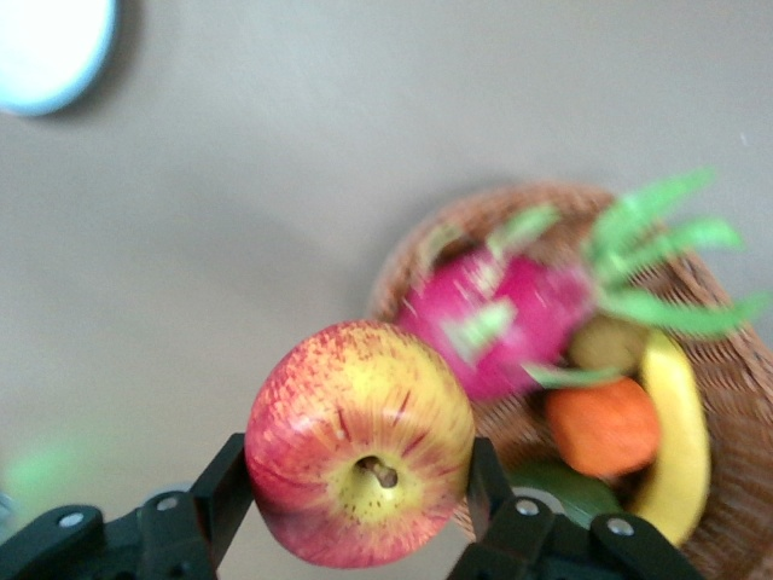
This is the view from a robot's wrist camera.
Getting the basket at (x=731, y=543) to the green fruit at (x=583, y=496) means moving it which way on screen, right or left? Format: JSON
=> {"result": "left"}
To get to the blue plate at (x=54, y=41) in this view, which way must the green fruit at (x=583, y=496) slide, left or right? Format: JSON
=> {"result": "left"}
In relation to the green fruit at (x=583, y=496), is the apple right or left in the image? Format: JSON
=> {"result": "left"}
As seen in the frame, should the green fruit at (x=583, y=496) be carried up or down to reach the blue plate at (x=54, y=41)? Format: JSON
=> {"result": "up"}
In image coordinates, must the basket at (x=731, y=543) move up or down to reach the apple? Format: JSON
=> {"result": "up"}
Is the apple over 100 mm wide? Format: JSON
=> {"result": false}
